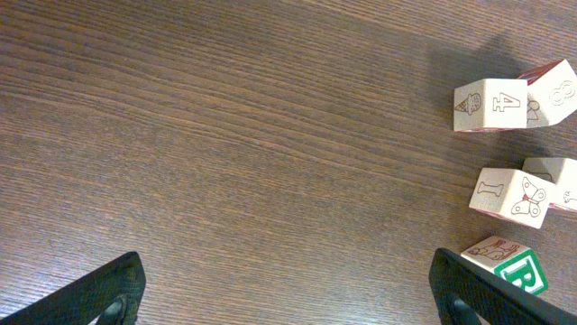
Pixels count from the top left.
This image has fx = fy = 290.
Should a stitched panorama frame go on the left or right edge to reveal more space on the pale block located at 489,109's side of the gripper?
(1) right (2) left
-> 1
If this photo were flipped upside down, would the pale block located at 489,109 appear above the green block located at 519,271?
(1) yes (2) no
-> 2
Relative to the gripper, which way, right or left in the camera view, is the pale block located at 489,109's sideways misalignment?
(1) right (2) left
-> 1
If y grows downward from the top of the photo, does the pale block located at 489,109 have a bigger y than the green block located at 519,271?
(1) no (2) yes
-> 1
